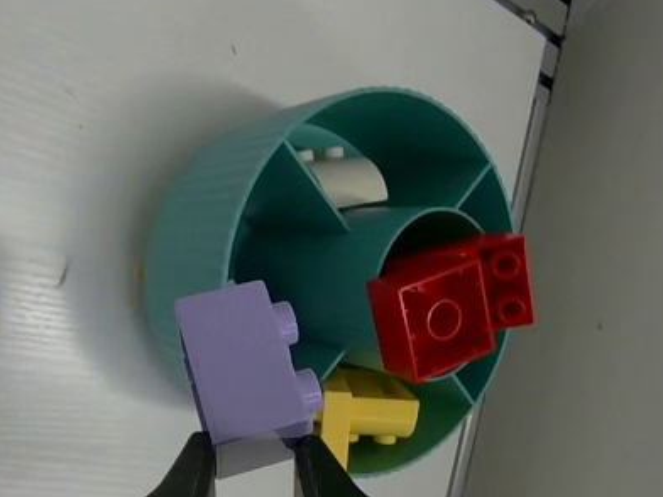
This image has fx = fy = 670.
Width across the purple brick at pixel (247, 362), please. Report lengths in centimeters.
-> 2.1 cm.
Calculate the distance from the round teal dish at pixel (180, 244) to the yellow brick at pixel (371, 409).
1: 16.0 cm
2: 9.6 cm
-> 2
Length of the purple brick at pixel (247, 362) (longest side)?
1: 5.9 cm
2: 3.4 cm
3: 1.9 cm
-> 2
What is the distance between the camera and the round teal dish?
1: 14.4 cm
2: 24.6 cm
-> 2
